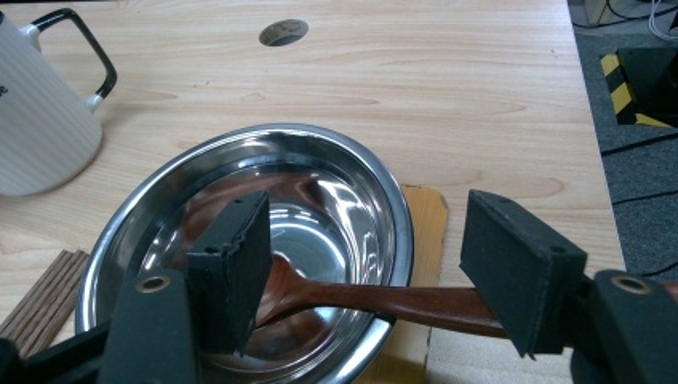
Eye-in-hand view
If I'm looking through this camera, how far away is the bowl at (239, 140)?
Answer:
18.0cm
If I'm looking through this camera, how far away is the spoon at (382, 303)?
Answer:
10.0cm
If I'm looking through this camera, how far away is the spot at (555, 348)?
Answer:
7.0cm
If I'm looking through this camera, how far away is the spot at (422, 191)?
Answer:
19.7cm
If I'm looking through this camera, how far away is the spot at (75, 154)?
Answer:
25.0cm
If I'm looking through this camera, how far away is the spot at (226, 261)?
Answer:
7.0cm
